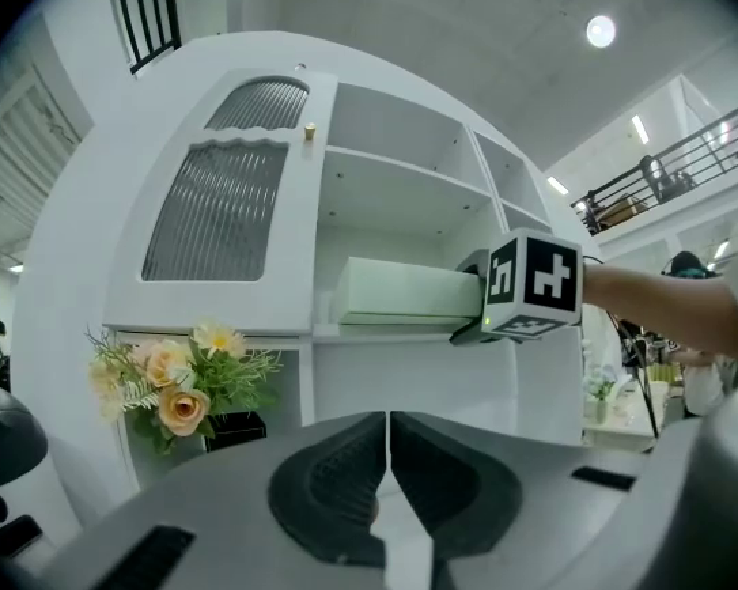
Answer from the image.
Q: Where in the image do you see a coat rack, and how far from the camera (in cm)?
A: I can't answer that: there isn't a coat rack in the photo.
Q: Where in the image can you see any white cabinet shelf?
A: (390, 331)
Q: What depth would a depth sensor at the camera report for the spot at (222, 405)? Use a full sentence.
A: The spot at (222, 405) has a depth from the camera of 15.2 cm.
